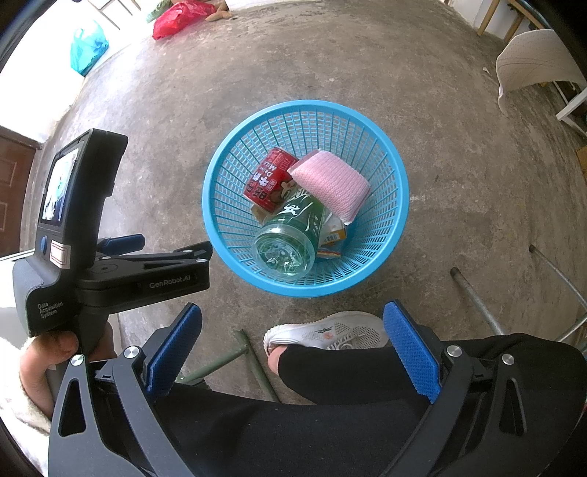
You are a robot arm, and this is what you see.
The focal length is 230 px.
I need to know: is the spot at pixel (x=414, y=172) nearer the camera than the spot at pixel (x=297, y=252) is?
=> No.
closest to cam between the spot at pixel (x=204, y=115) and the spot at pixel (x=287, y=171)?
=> spot at pixel (x=287, y=171)
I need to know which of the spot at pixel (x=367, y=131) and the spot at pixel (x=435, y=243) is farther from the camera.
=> spot at pixel (x=435, y=243)
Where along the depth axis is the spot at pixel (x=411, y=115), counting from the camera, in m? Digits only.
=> 0.448
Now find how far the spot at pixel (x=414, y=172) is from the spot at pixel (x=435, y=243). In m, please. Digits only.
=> 0.165
